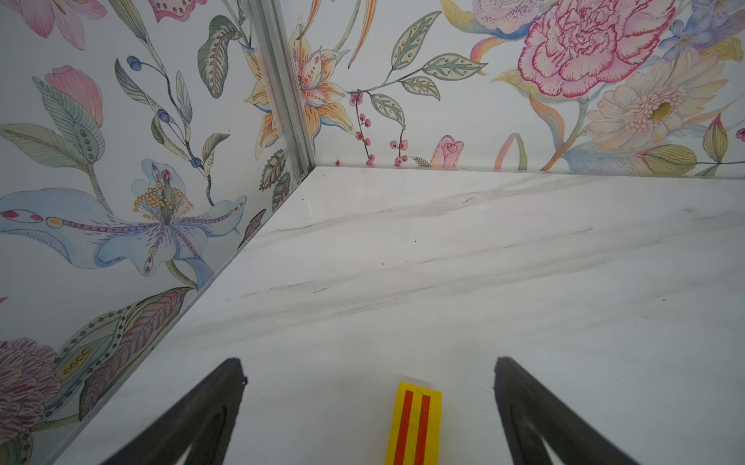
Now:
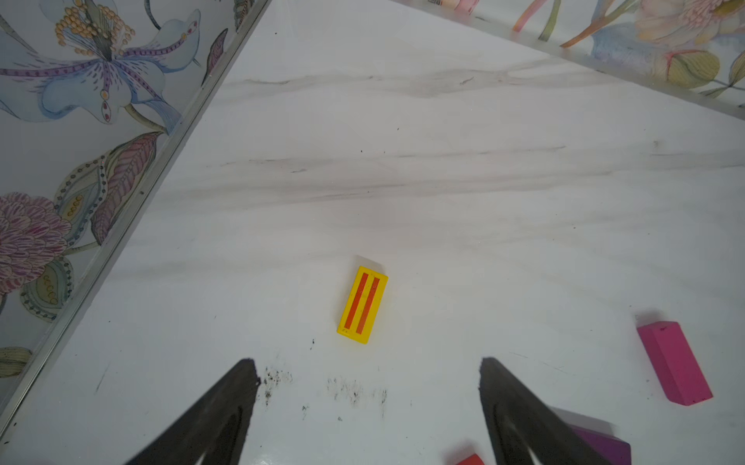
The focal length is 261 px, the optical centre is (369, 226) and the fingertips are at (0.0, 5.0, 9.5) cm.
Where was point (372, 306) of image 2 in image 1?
[428, 439]
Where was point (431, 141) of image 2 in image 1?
[451, 245]
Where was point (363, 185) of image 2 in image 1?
[389, 293]
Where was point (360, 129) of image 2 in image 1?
[379, 247]
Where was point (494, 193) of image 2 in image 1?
[539, 279]
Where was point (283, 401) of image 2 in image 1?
out of view
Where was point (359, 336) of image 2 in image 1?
out of view
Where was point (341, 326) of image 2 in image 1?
out of view
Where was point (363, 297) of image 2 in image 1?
[412, 427]
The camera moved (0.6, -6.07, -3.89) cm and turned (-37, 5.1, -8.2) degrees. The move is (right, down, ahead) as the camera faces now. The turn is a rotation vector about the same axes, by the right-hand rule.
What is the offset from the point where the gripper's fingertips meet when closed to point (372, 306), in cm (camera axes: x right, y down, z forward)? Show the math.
Same point in image 1: (428, 439)
Lens distortion: small
Corrected for the turn = (428, 439) rotated by (37, -5.1, 8.2) degrees = (380, 239)
Shift in y = 239 − 306 = -67 px
Pixels from centre = 239 − 226 = 13 px
Depth = (focal length × move down − pixels from centre × move ahead) / shift = (261 × (-6.07) − 13 × (-3.89)) / (-67) = (-1584.27 − (-50.57)) / (-67) = -1533.7 / (-67) = 22.9 cm
Right of the camera ≈ 0.3 cm
Down from the camera ≈ 6.6 cm
Offset = (right, down, depth) − fingertips = (0.3, 6.6, 22.9) − (0.0, 5.0, 9.5) = (0.3, 1.6, 13.4) cm
If I closed now, would that point be between the fingertips? no
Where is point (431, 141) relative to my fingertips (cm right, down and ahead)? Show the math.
Same point in image 1: (451, 245)
Lens distortion: small, but non-square pixels can throw off triangulation
Depth ≈ 29.2 cm
Right of the camera ≈ 6.9 cm
Down from the camera ≈ -9.0 cm
Offset = (right, down, depth) − fingertips = (6.9, -9.0, 29.2) − (0.0, 5.0, 9.5) = (6.9, -14.0, 19.7) cm
If I closed now, would that point be between the fingertips? no
